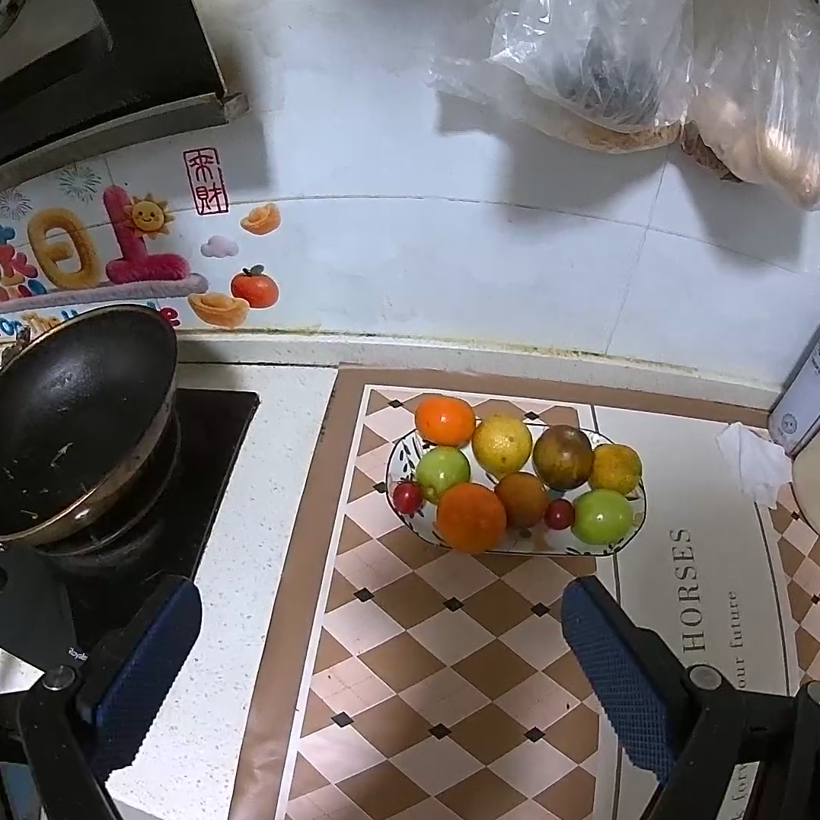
Imagine wiping the image blank with a sideways stroke beginning at the left border. Does the black wok vanish ahead of the centre point?
A: yes
B: no

A

If the large orange at (469, 516) started tipping sideways toward the black wok, which side of the large orange at (469, 516), right or left as the camera sees it, would need a brace?
A: left
B: right

A

